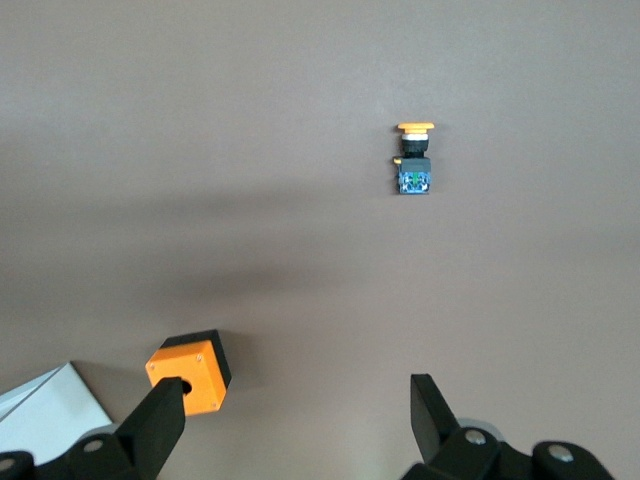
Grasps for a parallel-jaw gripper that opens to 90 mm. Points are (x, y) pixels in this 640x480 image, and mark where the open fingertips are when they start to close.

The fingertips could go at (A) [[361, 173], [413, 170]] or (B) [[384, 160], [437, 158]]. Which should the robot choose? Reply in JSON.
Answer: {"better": "B", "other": "finger_hits_object"}

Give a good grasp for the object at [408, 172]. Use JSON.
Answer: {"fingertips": [[386, 157], [436, 158]]}

